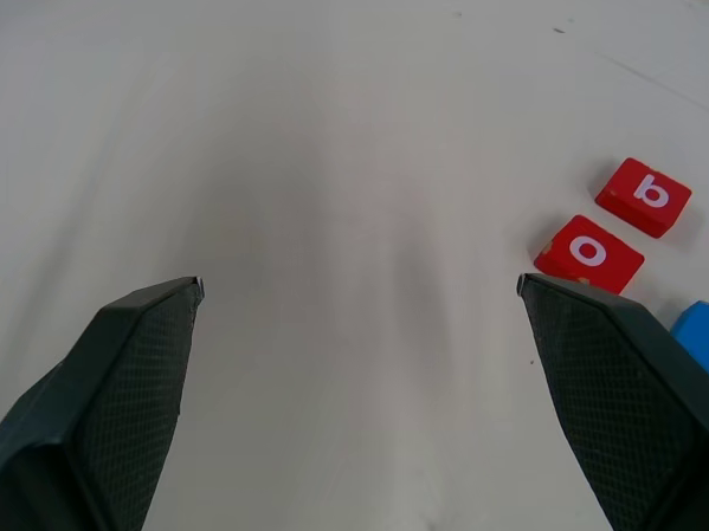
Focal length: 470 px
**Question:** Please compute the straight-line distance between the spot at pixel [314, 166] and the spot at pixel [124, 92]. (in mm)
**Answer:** My estimate is 113 mm.

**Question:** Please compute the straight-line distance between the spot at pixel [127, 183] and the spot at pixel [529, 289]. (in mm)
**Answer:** My estimate is 175 mm.

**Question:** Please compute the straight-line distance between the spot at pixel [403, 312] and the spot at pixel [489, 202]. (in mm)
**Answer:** My estimate is 73 mm.

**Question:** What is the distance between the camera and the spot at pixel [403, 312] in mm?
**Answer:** The depth is 172 mm.

